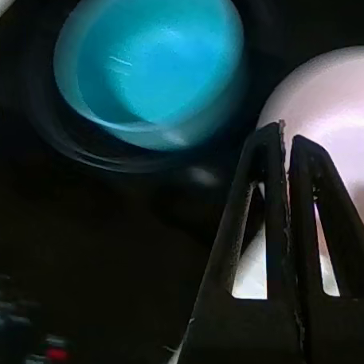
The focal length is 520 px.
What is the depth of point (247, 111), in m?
0.337
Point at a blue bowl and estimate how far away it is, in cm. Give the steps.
Position in the image: (150, 54)
Edges: (76, 7), (239, 106)
Size in pixels = √((239 − 76)² + (106 − 7)²) = 191 px
Real size ≈ 12.4 cm
Depth = focal length × real size / size in pixels = 520 × 12.4 / 191 = 33.8 cm
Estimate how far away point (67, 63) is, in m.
0.321
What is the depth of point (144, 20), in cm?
35.4
